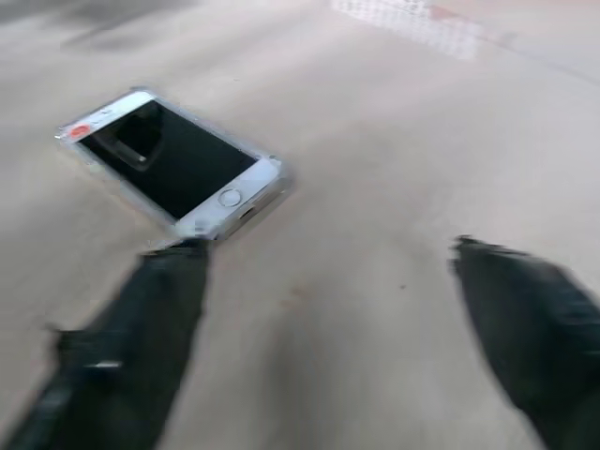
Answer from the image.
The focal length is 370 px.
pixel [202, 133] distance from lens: 18.7 cm.
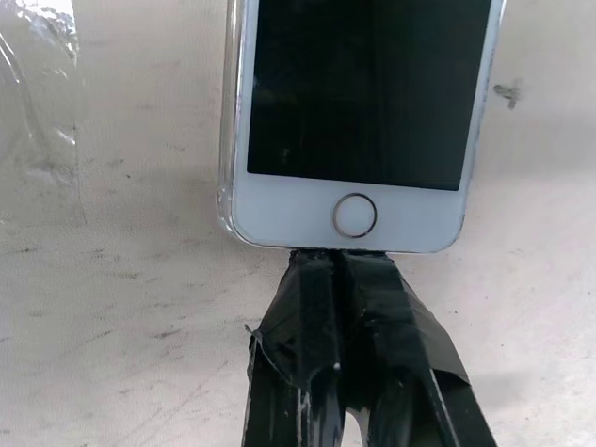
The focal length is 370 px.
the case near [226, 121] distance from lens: 8.1 cm.
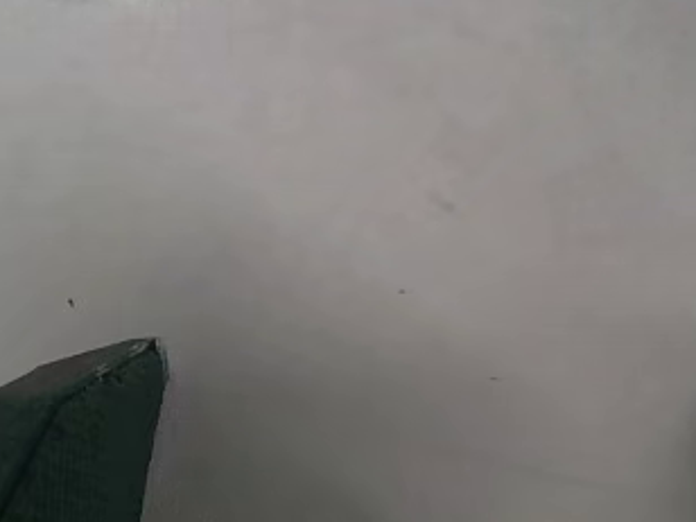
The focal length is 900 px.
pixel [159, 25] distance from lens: 13.0 cm.
